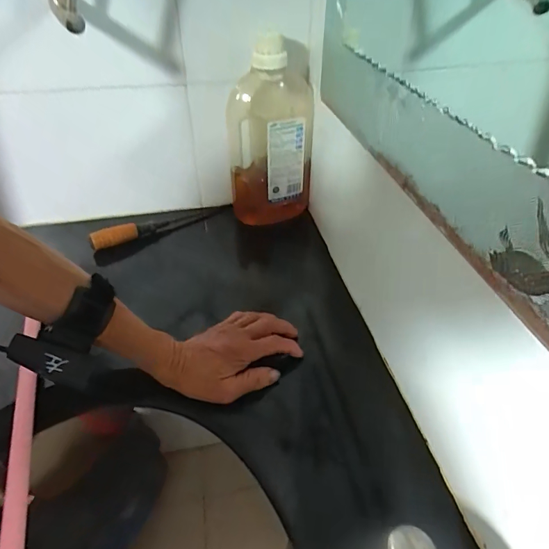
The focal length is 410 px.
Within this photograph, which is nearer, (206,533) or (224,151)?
(224,151)

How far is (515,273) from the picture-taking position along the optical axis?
0.224m

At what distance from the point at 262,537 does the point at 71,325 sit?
0.920m

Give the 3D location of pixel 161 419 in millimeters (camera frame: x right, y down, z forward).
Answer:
(-281, 360, 1014)

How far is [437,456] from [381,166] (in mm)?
259

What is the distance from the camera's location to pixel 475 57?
21.69 inches

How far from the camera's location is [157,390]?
1.379 ft

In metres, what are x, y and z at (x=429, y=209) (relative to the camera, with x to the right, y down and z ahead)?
(0.113, -0.048, 0.299)

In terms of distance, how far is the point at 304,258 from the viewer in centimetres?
59.1

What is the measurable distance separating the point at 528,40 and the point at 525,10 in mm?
80

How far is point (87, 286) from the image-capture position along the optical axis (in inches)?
13.95

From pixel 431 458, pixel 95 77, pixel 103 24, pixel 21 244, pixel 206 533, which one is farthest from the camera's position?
pixel 206 533

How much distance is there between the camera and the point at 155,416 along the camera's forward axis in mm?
1010

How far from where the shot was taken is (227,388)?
388mm

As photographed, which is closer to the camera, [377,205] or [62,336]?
[62,336]

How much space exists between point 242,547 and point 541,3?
3.897 ft

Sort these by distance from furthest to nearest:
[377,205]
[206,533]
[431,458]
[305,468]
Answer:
[206,533] > [305,468] > [377,205] > [431,458]

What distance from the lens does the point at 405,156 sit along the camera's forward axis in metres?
0.369

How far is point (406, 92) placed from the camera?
0.972 ft

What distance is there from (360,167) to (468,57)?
0.872 ft

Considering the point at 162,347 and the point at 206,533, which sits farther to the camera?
the point at 206,533

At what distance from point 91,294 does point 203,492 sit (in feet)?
3.315

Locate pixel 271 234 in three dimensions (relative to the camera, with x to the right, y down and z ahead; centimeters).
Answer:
(-0.5, -6.1, 62.0)
